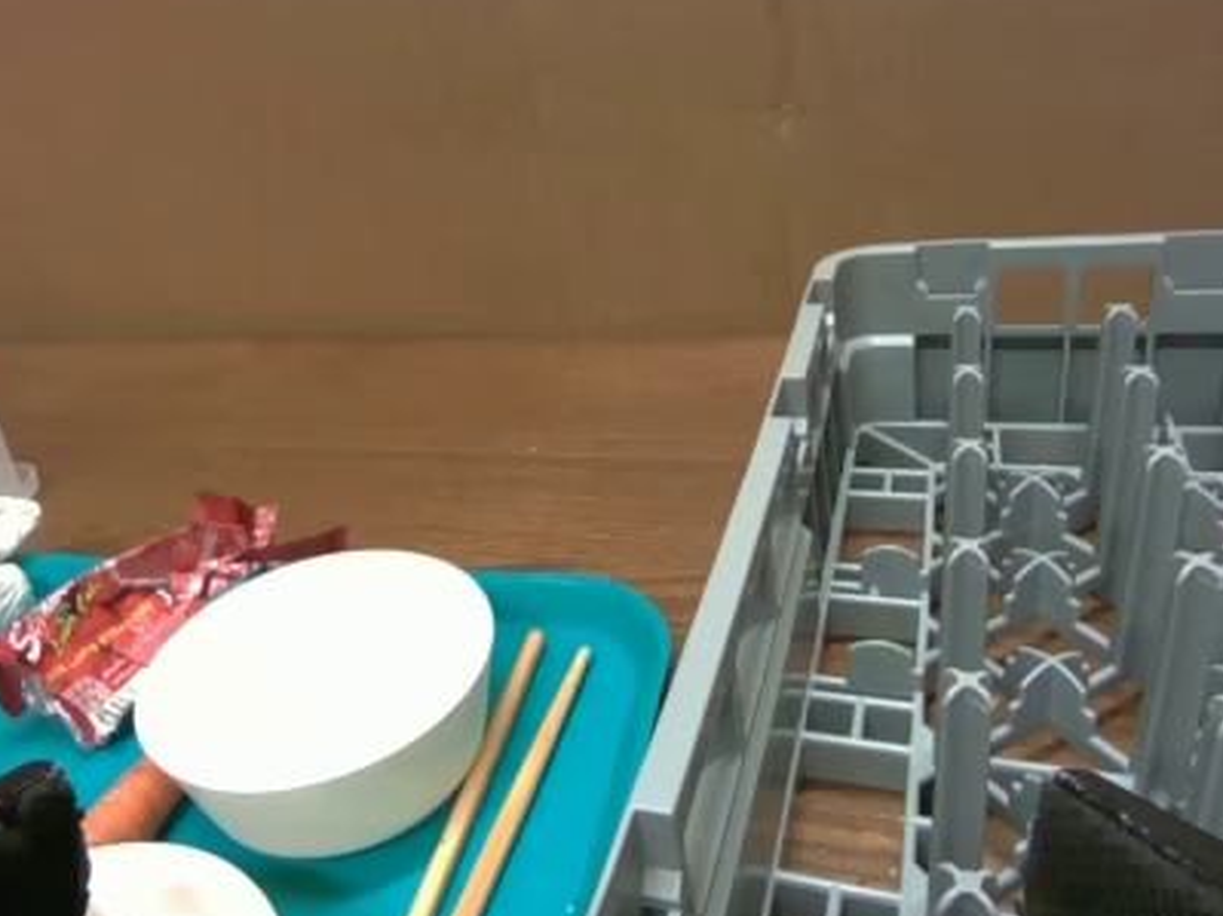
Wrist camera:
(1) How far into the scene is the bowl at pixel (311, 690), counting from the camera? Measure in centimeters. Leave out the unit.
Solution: 33.3
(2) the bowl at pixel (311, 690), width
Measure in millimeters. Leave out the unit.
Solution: 112
